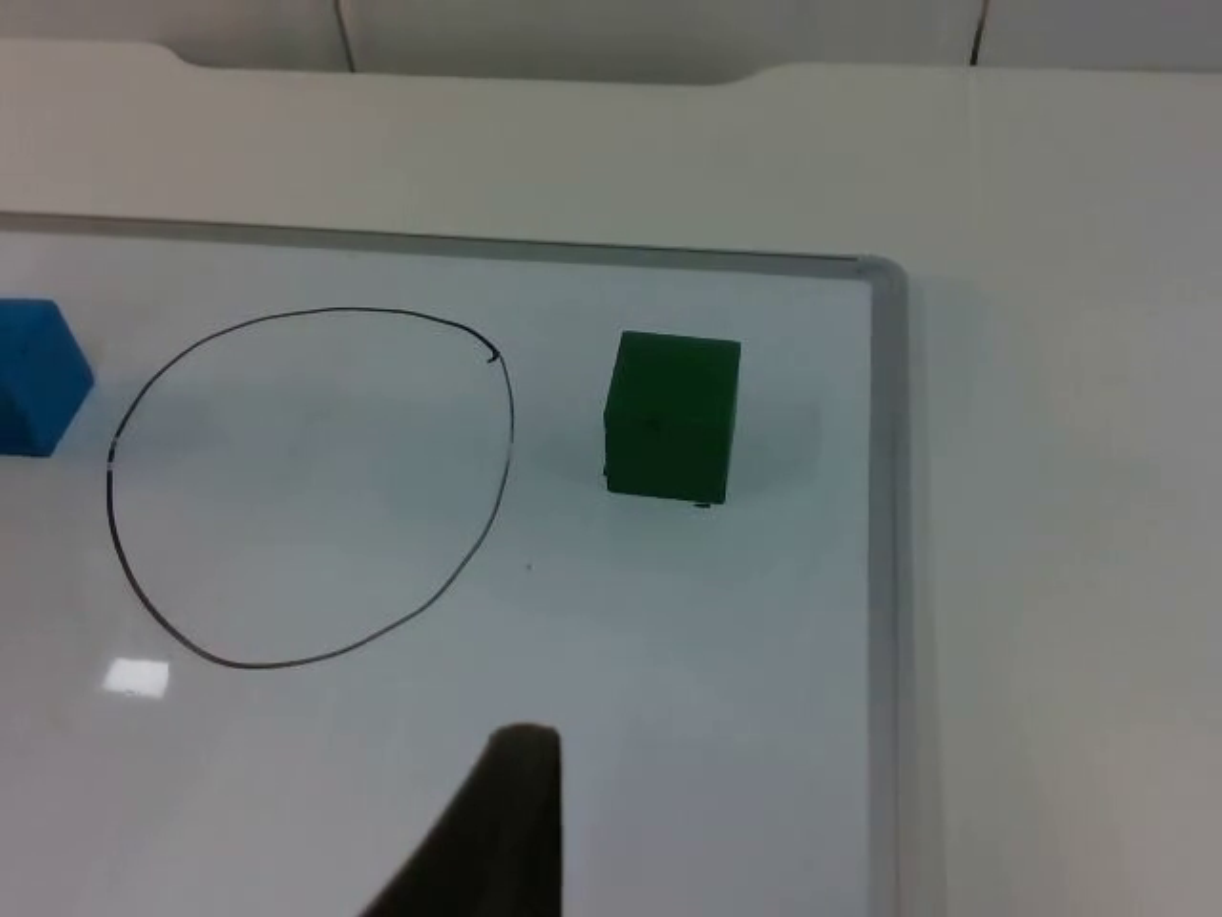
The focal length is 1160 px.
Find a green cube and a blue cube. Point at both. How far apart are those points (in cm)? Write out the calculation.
Green cube: pixel (673, 415), depth ≈ 44.5 cm
Blue cube: pixel (39, 377), depth ≈ 50.5 cm
Difference in the image plane ≈ 27.0 cm
Depth difference = 50.5 − 44.5 = 6.0 cm
Distance = √(difference in the image plane² + depth difference²) = √(27.0² + 6.0²) = 27.7 cm
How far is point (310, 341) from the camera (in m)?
0.560
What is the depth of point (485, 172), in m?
0.651
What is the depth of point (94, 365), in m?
0.555
